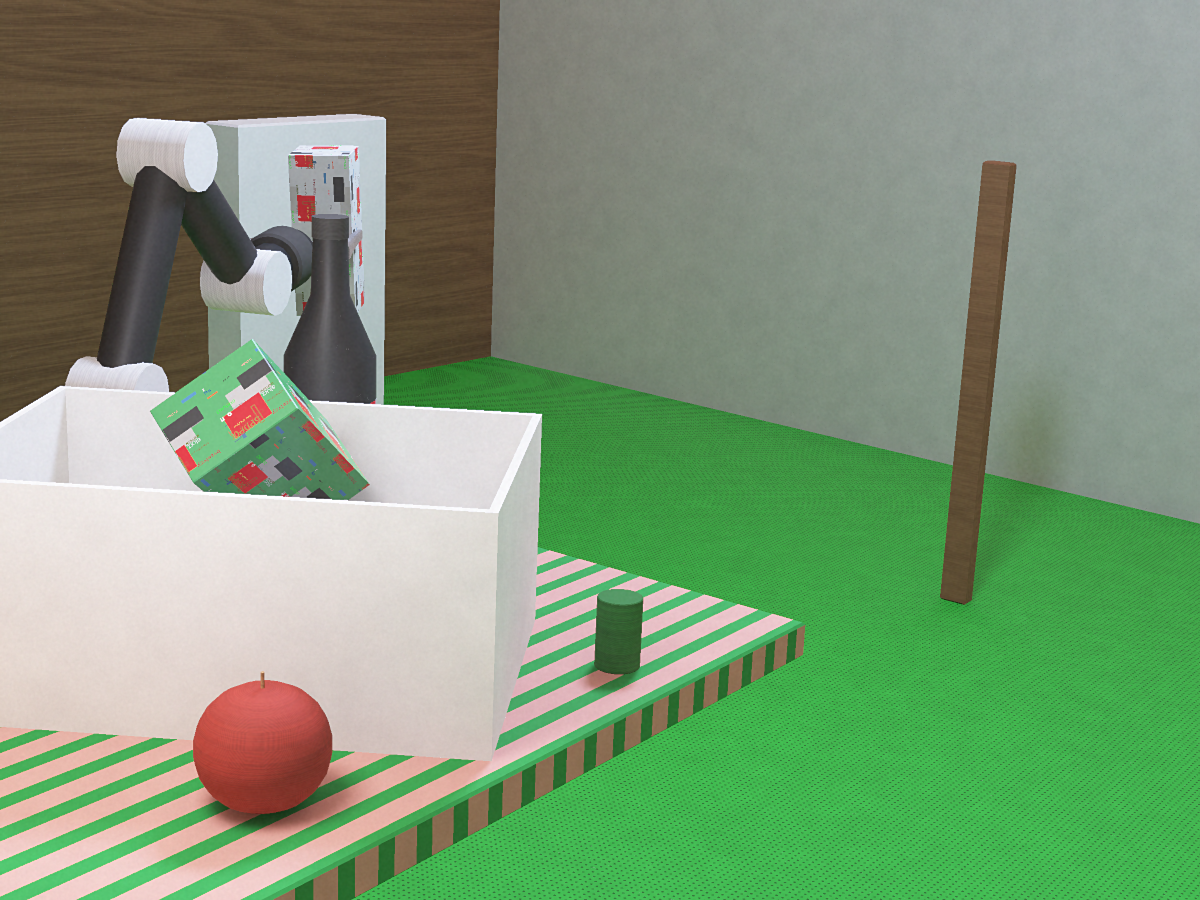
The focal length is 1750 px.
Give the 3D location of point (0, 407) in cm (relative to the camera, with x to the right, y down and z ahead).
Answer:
(-143.9, -10.2, 419.3)

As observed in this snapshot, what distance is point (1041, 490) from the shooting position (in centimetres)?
424.1

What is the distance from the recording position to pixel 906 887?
7.685ft

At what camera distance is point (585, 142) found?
5051mm

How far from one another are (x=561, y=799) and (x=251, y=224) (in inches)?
42.42

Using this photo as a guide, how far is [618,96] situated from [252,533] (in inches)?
156.67

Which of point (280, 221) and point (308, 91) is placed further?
point (308, 91)

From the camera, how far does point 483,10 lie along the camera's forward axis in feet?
16.835

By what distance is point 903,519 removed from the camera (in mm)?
3963

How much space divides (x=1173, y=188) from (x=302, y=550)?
3251 mm

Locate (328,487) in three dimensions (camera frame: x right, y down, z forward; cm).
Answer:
(-19.8, 2.7, 127.6)

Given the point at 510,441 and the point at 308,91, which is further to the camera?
the point at 308,91

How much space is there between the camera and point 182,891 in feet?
3.172

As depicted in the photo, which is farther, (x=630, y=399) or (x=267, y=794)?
(x=630, y=399)

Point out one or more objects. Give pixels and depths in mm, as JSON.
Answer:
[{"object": "box", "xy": [256, 433], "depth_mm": 1174}]

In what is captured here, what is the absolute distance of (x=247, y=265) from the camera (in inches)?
70.40

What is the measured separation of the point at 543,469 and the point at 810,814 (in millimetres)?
1824

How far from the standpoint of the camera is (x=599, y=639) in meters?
1.293
